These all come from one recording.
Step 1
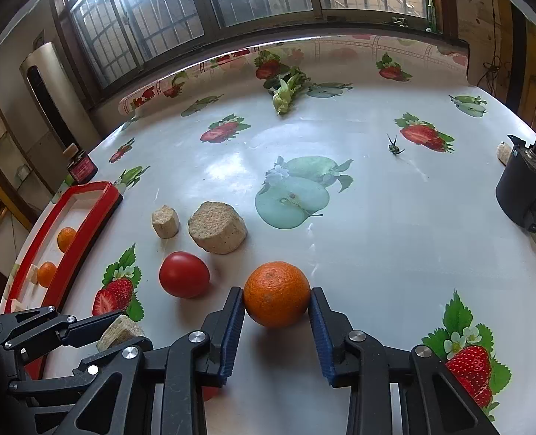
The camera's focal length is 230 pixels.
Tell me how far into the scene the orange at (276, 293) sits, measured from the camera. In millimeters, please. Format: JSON {"result_mm": 105}
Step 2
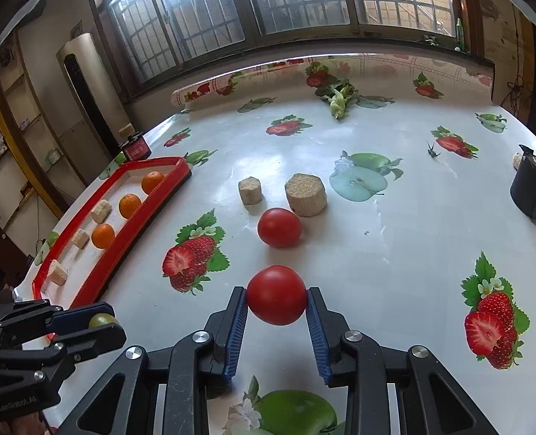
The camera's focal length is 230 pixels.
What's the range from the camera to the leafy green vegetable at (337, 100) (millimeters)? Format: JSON {"result_mm": 338}
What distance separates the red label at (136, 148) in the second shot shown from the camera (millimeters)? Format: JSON {"result_mm": 425}
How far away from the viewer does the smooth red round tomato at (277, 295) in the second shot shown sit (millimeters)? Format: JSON {"result_mm": 106}
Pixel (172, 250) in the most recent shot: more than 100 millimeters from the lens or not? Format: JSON {"result": true}
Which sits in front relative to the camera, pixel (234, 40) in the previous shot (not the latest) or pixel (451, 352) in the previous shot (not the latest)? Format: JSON {"result": "pixel (451, 352) in the previous shot (not the latest)"}
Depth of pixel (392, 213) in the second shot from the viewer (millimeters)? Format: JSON {"result_mm": 181}
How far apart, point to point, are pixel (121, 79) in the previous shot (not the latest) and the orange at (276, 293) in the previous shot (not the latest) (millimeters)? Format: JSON {"result_mm": 2131}
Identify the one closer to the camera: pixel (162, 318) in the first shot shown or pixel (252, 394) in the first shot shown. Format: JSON {"result": "pixel (252, 394) in the first shot shown"}
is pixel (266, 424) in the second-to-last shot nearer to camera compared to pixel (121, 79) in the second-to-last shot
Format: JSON {"result": true}
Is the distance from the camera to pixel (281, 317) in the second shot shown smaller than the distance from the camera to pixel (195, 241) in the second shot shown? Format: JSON {"result": true}
